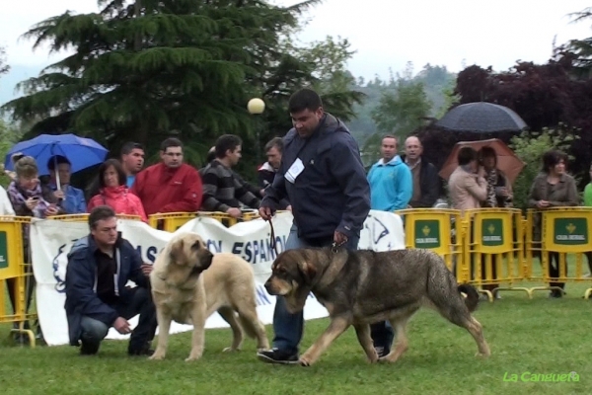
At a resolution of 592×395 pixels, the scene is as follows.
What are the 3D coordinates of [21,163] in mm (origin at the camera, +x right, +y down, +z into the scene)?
(-2736, -339, 10445)

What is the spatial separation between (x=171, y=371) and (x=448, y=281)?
2254mm

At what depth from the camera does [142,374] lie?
7.52 meters

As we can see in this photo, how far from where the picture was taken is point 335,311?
7.73m

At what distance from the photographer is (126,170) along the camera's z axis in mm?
11734

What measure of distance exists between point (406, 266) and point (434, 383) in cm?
127

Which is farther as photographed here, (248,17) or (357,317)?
(248,17)

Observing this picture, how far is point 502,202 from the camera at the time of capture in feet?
48.2

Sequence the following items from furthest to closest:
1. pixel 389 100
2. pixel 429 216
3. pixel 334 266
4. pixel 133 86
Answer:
pixel 389 100 → pixel 133 86 → pixel 429 216 → pixel 334 266

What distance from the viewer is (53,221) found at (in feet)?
32.7

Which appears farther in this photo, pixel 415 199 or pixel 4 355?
pixel 415 199

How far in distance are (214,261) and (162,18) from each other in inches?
840

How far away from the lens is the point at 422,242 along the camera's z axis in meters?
13.7

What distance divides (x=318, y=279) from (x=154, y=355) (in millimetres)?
1719

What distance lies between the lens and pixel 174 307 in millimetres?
8477

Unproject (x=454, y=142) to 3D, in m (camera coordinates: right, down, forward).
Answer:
(5.10, -1.76, 33.78)

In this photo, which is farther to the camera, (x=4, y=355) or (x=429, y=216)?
(x=429, y=216)

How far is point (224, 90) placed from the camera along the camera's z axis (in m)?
30.5

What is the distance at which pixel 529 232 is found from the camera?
14695 mm

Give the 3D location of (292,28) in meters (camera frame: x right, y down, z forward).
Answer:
(-0.11, -5.59, 34.66)

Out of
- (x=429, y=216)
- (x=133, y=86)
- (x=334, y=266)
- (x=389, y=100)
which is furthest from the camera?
(x=389, y=100)

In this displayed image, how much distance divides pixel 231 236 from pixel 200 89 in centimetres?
1898

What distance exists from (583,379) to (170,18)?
24.0m
